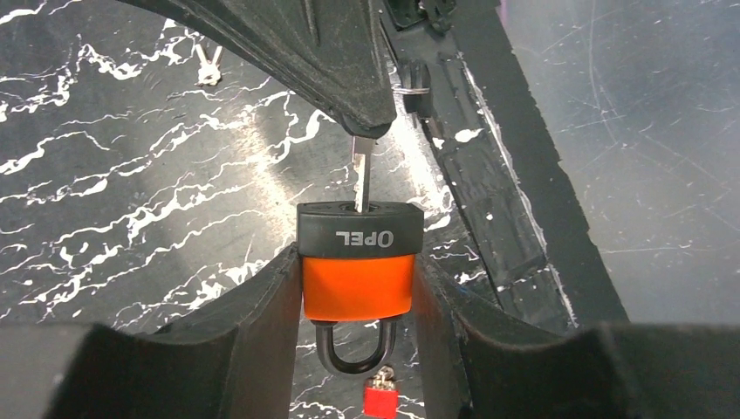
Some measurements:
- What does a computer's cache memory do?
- Keeps often-used data quickly accessible
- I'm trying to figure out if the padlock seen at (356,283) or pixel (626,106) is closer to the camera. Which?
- The padlock seen at (356,283)
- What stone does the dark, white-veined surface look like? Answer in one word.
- Marble
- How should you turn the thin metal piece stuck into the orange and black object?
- Gently, without bending it
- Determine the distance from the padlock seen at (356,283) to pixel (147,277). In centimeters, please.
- Around 34.6 centimetres
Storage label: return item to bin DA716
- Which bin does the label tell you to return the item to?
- The label says to return it to bin DA716.
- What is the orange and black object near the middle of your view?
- It is a padlock with a key in it.
